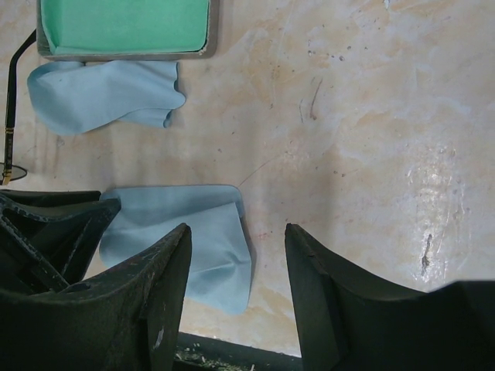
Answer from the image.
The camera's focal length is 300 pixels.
In reality, the light-blue cloth at x=78, y=97 is 4.9 centimeters wide.
From the viewpoint of this photo, the light-blue cloth at x=78, y=97 is 25.4 centimeters away.
